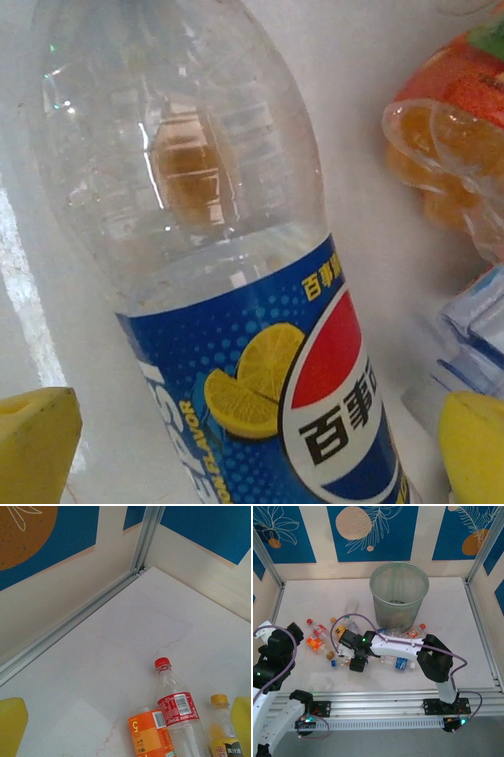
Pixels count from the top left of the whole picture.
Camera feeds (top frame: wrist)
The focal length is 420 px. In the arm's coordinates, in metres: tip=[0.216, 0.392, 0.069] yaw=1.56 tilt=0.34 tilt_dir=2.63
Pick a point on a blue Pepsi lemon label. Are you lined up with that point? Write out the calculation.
Blue Pepsi lemon label: at (236, 356)
Where the gripper would land: (259, 409)
Gap right in the picture ~ -0.006 m
Gap up in the picture ~ 0.015 m
Picture right, in the arm's axes = (cos(yaw), sin(yaw)) = (cos(1.56), sin(1.56)) = (0.011, 1.000)
Picture up, in the arm's axes = (-sin(yaw), cos(yaw)) = (-1.000, 0.011)
Move = gap right * picture right + gap up * picture up = -0.006 * (0.011, 1.000) + 0.015 * (-1.000, 0.011) = (-0.015, -0.006) m
New position = tip + move = (0.216, 0.392) + (-0.015, -0.006) = (0.201, 0.386) m
Distance to move = sqrt((-0.015)**2 + (-0.006)**2) = 0.016 m
Lined up (within 0.02 m)? 0.016 < 0.02, so yes
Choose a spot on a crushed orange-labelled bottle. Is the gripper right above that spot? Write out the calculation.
Crushed orange-labelled bottle: at (492, 150)
Where the gripper would land: (259, 409)
Gap right in the picture ~ 0.051 m
Gap up in the picture ~ 0.058 m
Picture right, in the arm's axes = (cos(yaw), sin(yaw)) = (cos(1.56), sin(1.56)) = (0.011, 1.000)
Picture up, in the arm's axes = (-sin(yaw), cos(yaw)) = (-1.000, 0.011)
Move = gap right * picture right + gap up * picture up = 0.051 * (0.011, 1.000) + 0.058 * (-1.000, 0.011) = (-0.057, 0.052) m
New position = tip + move = (0.216, 0.392) + (-0.057, 0.052) = (0.159, 0.444) m
Distance to move = sqrt((-0.057)**2 + 0.052**2) = 0.077 m
Lined up (within 0.02 m)? 0.077 >= 0.02, so no
